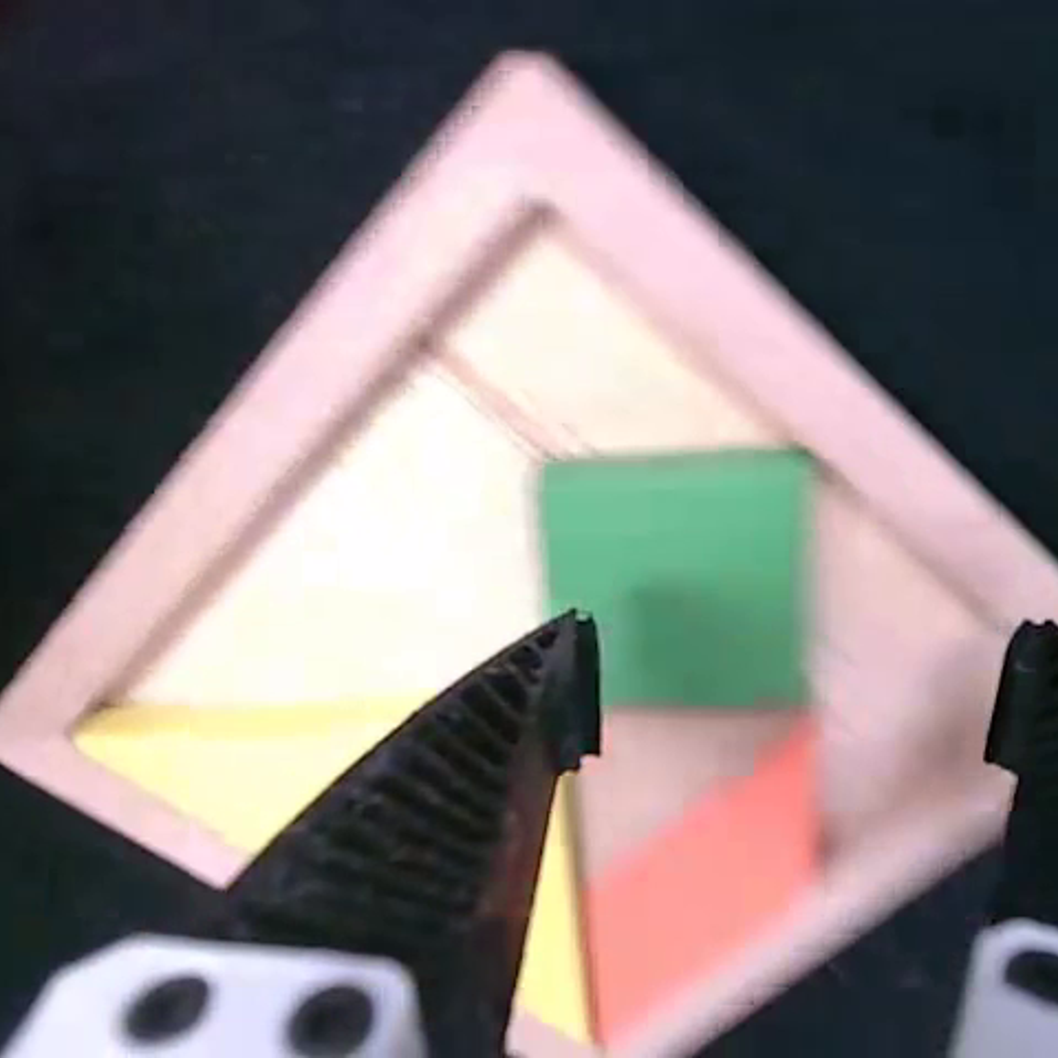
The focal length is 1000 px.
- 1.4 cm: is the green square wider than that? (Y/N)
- Y.
